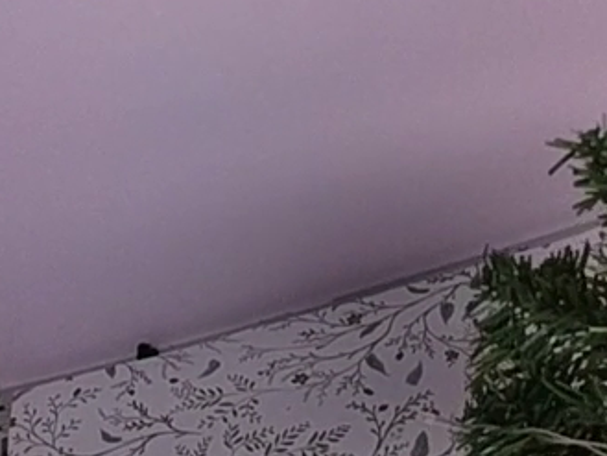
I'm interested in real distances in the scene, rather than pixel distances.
> Based on this photo, what's the distance between pixel x=331, y=163 and pixel x=380, y=12? Use a full sentence.
Pixel x=331, y=163 and pixel x=380, y=12 are 15.2cm apart.
> Based on this photo, what's the distance between pixel x=316, y=252 and pixel x=96, y=104? Use a full sentence.
Pixel x=316, y=252 and pixel x=96, y=104 are 26.7cm apart.
> Based on this photo, what's the distance between pixel x=421, y=410 and pixel x=473, y=106? Use a full sentence.
Pixel x=421, y=410 and pixel x=473, y=106 are 30.2cm apart.
> distance camera pixel x=421, y=410
Use a full sentence.
In this image, the depth of pixel x=421, y=410 is roughly 52.2cm.
